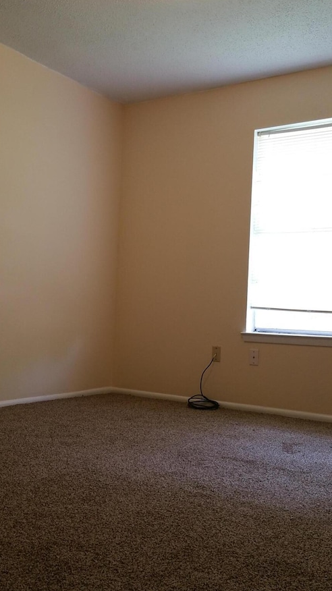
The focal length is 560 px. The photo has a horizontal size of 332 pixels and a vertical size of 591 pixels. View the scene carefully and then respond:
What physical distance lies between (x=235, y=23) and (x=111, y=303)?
237 cm

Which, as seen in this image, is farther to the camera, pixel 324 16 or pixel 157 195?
pixel 157 195

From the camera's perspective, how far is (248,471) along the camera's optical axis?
2.45 meters

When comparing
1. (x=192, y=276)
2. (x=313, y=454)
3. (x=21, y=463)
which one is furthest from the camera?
(x=192, y=276)

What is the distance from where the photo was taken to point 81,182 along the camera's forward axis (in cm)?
442

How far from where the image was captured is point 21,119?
12.8 feet

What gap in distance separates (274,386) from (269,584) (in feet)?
8.67

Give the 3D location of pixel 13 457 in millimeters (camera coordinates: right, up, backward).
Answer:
(-674, -718, -2461)

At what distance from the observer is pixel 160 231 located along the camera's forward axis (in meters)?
4.56

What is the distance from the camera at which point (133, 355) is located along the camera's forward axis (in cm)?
465

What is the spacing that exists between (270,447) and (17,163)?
251 cm

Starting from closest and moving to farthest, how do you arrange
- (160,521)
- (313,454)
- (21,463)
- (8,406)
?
(160,521), (21,463), (313,454), (8,406)

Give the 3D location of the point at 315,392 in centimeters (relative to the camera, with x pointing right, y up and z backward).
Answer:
(101, -66, -383)

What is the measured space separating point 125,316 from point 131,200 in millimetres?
984

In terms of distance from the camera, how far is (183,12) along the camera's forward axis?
3.25 m

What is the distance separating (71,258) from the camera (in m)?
4.34

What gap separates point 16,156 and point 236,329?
6.60ft

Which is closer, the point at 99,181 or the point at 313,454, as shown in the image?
the point at 313,454

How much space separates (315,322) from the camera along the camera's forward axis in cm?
394

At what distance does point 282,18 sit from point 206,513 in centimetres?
280

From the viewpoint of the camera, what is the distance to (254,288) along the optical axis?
4.18m

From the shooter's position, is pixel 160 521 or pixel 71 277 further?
pixel 71 277

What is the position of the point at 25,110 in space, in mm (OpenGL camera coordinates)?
(-995, 1311, -3921)
